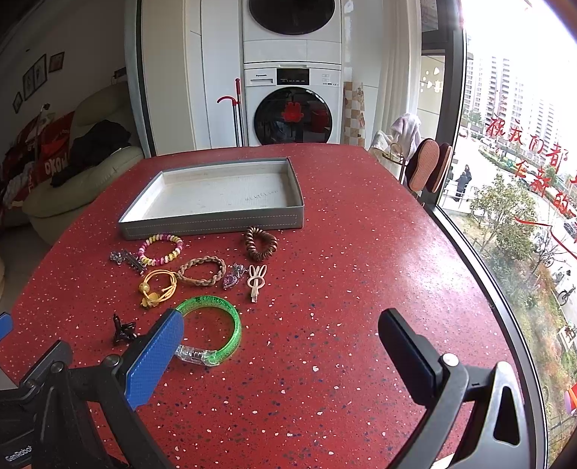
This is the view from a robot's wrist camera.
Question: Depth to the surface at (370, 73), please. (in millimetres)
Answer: Roughly 1223 millimetres.

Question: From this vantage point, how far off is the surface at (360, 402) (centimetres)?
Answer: Roughly 14.7 centimetres.

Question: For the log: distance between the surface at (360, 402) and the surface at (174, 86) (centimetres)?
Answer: Roughly 136.4 centimetres.

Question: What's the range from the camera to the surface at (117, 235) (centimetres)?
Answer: Roughly 32.3 centimetres.

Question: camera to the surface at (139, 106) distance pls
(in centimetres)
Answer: Roughly 95.8 centimetres.

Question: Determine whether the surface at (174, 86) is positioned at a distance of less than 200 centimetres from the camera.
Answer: Yes.

